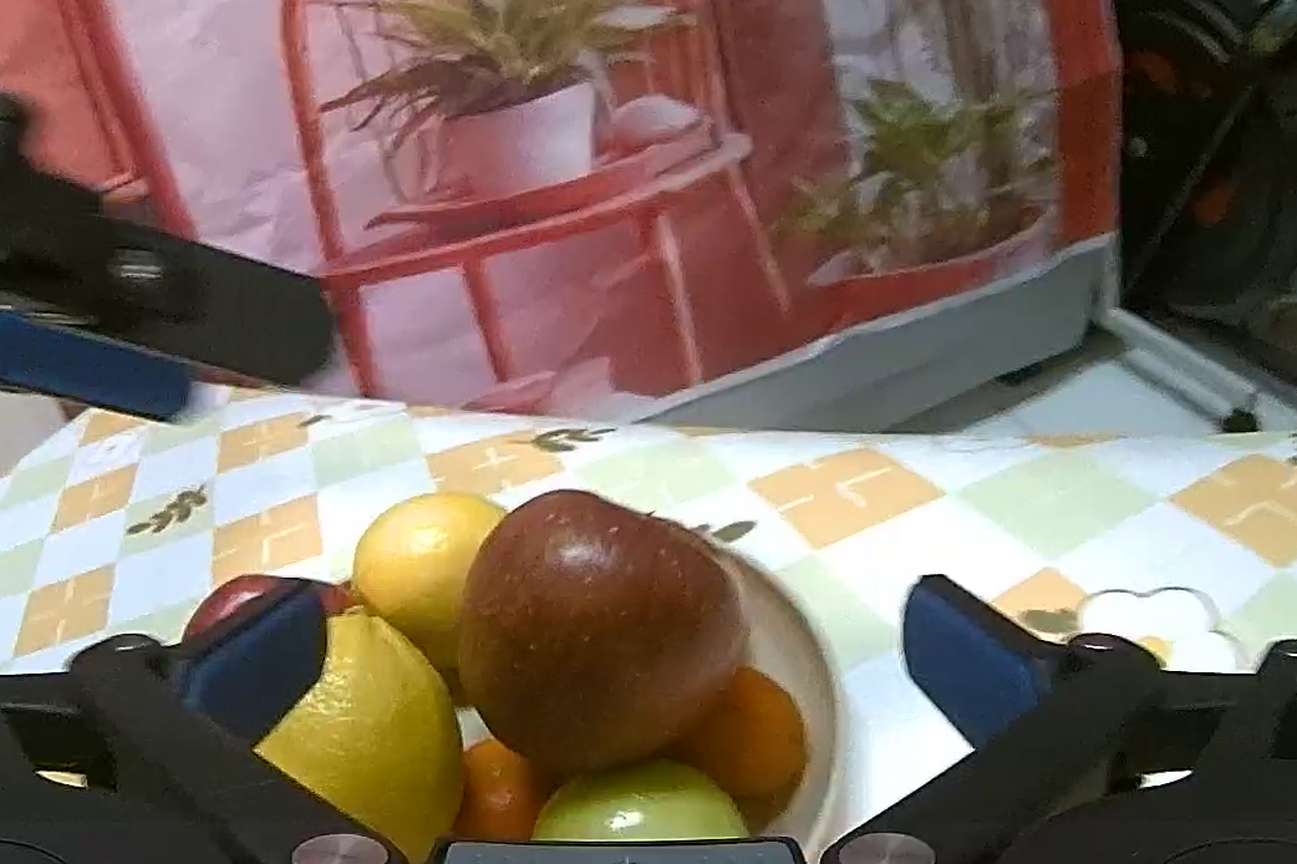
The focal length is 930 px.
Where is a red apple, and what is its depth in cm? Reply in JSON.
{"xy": [604, 644], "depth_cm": 17.4}
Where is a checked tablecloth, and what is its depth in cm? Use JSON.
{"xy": [1282, 519], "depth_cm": 24.6}
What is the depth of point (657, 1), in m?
0.817
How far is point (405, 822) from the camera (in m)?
0.177
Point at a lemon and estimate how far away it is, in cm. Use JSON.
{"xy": [374, 731], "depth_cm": 18.0}
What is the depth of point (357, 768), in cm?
17.5
